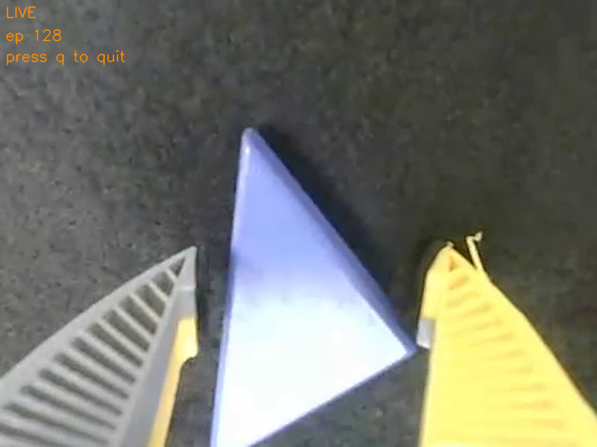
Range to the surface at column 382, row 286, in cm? The surface at column 382, row 286 sits about 11.2 cm away.
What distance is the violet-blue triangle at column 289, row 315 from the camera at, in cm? It's about 11.1 cm away.
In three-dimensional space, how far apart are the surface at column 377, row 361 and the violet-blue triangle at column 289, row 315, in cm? Straight line: 1.6 cm.
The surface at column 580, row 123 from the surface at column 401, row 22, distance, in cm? Around 2.9 cm, point to point.
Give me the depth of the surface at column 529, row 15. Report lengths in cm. Roughly 9.4 cm from the viewpoint.
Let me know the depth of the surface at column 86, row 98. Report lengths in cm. Approximately 10.3 cm.
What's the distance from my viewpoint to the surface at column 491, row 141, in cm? 10.1 cm, roughly.
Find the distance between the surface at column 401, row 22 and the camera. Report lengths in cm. It's roughly 9.5 cm from the lens.
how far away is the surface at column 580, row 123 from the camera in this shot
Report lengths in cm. 9.9 cm or so.
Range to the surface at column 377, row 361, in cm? Looks like 11.3 cm.
